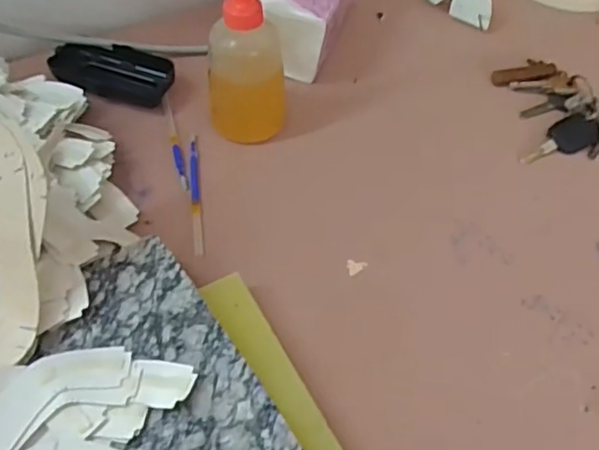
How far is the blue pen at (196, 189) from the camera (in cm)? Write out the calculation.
Opposite edges: (192, 139), (199, 256)
Real span across the line of sight ~ 9.4 cm
Apparent span = sqrt((199 - 192)**2 + (256 - 139)**2) = 117 px
Focal length ~ 610 px
Depth = focal length * real span / apparent span = 610 * 9.4 / 117 = 49.0 cm
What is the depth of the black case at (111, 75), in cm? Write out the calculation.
Opposite edges: (53, 54), (170, 87)
Real span across the line of sight ~ 11.1 cm
Apparent span = sqrt((170 - 53)**2 + (87 - 54)**2) = 122 px
Depth = focal length * real span / apparent span = 610 * 11.1 / 122 = 55.5 cm
